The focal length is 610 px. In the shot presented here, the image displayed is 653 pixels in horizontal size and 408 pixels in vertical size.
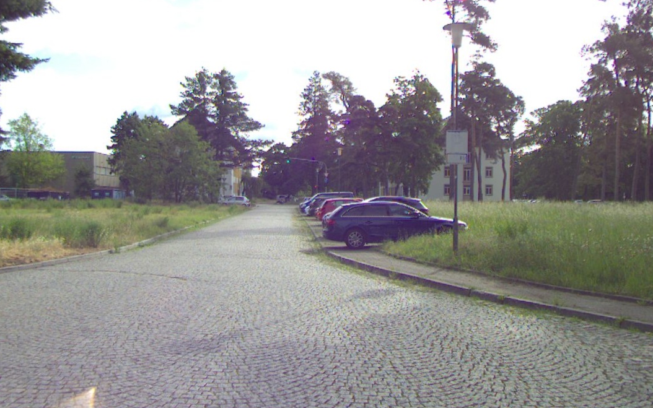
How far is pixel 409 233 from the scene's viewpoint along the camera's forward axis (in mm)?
17201

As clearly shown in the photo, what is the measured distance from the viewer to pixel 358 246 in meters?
18.3

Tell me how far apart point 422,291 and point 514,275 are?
228 centimetres

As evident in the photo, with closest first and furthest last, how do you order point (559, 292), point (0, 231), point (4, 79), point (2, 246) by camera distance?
1. point (559, 292)
2. point (4, 79)
3. point (2, 246)
4. point (0, 231)

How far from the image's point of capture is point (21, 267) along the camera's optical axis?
1295 cm

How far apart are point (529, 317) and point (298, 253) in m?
8.69

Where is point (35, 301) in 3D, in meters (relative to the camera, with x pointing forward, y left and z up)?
(8.36, 4.14, -1.33)

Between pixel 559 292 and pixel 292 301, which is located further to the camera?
pixel 559 292

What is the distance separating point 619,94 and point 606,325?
66172mm

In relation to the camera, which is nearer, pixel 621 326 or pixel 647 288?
pixel 621 326

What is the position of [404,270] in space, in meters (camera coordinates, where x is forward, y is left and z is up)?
(12.53, -1.56, -1.30)

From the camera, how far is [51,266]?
12.7 m

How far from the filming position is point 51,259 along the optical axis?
14.0m

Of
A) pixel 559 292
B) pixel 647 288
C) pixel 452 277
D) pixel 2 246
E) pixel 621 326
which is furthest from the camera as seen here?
pixel 2 246

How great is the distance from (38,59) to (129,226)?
9.47 meters

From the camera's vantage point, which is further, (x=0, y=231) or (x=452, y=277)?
(x=0, y=231)

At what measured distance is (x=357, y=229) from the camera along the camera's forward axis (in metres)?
19.2

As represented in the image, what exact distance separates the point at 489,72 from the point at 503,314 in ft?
245

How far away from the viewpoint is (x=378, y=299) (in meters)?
9.09

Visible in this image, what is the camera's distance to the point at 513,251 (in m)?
12.6

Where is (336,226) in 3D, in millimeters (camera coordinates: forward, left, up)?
(19237, -275, -689)

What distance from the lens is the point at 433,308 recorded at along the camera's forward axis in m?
8.67

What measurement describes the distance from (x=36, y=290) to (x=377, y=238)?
10.7 meters
